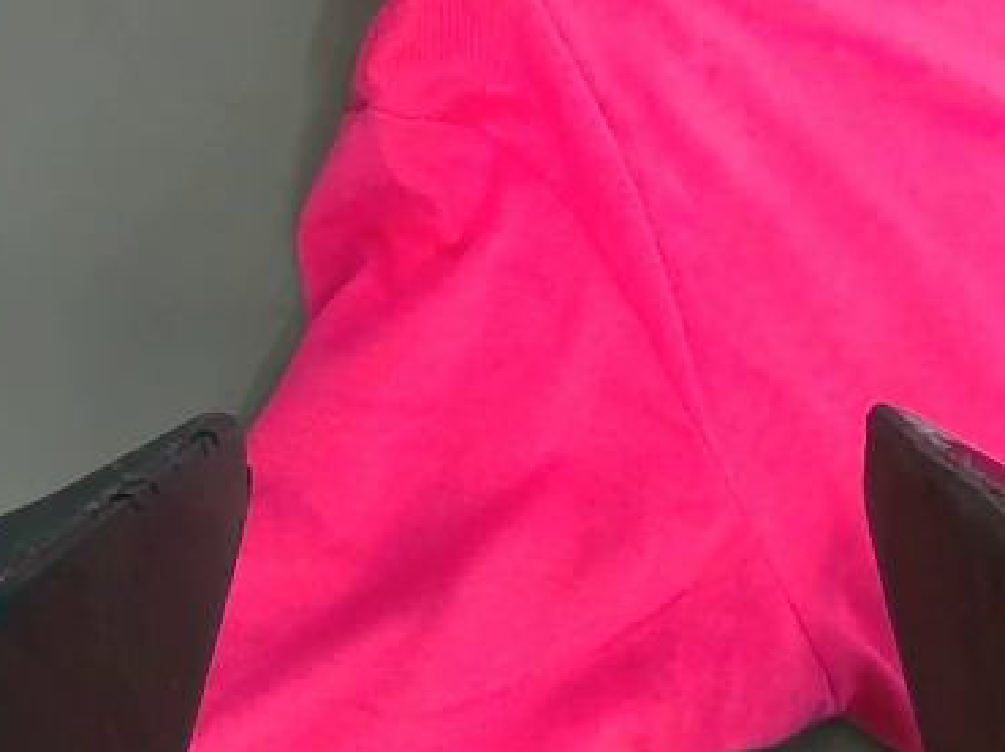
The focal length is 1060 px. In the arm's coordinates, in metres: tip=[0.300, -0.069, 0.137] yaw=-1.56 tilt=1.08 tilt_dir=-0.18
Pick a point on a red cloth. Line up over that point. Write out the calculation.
Red cloth: at (894, 25)
Where the gripper would land: (400, 459)
Error right in the image ≈ 0.146 m
Error up in the image ≈ 0.129 m
Image right, in the arm's axes = (cos(yaw), sin(yaw)) = (cos(-1.56), sin(-1.56)) = (0.011, -1.000)
Image up, in the arm's axes = (-sin(yaw), cos(yaw)) = (1.000, 0.011)
Move = error right × image right + error up × image up = 0.146 × (0.011, -1.000) + 0.129 × (1.000, 0.011) = (0.131, -0.145) m
Goal = tip + move = (0.300, -0.069) + (0.131, -0.145) = (0.431, -0.214) m
Length of the move = √(0.131² + (-0.145)²) = 0.195 m
Already lined up (within 0.02 m)? 0.195 ≥ 0.02, so no
